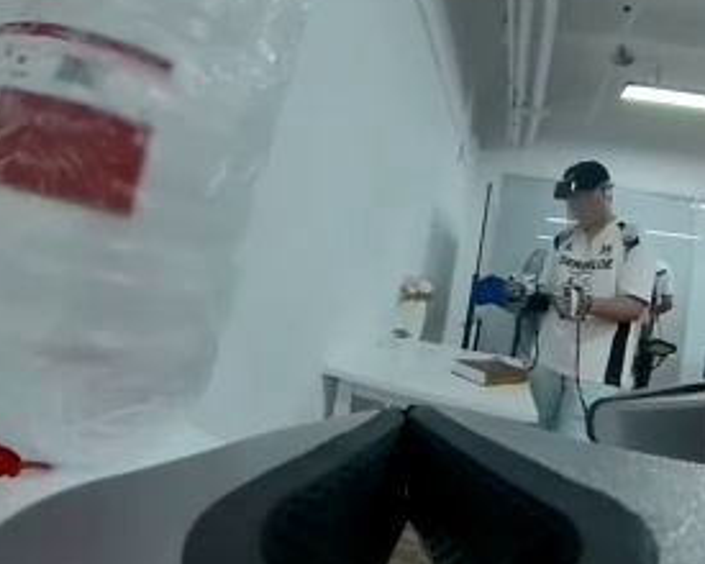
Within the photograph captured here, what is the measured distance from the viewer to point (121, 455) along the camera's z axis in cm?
28.6

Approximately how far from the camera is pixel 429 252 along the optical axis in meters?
2.30

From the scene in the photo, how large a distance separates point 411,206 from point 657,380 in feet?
11.53

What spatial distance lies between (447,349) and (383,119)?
1.00m

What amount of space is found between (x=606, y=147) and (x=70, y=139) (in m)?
4.77

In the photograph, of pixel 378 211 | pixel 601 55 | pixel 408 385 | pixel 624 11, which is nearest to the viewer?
pixel 408 385

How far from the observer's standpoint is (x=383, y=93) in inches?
47.62

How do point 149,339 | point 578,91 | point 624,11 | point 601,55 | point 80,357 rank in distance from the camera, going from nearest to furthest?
point 80,357, point 149,339, point 624,11, point 601,55, point 578,91

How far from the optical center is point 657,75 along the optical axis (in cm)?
264.4

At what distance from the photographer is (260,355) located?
2.790ft

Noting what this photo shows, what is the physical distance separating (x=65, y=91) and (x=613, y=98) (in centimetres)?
476.1

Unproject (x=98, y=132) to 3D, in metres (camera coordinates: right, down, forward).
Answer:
(-0.152, -0.081, 0.199)

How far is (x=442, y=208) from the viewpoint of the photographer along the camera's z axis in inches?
98.11

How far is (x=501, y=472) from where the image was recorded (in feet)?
0.24

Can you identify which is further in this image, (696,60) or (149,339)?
(696,60)

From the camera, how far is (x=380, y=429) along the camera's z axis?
102 millimetres

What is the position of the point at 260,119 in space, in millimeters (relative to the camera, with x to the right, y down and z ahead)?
(-75, -125, 285)

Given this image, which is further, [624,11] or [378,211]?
[624,11]

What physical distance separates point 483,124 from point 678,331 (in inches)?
121.61

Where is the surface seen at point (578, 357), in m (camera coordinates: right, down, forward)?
(0.784, 0.293, 1.239)

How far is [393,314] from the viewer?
177.2 cm

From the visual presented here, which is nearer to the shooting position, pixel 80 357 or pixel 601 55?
pixel 80 357

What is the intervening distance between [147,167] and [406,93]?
1438 mm
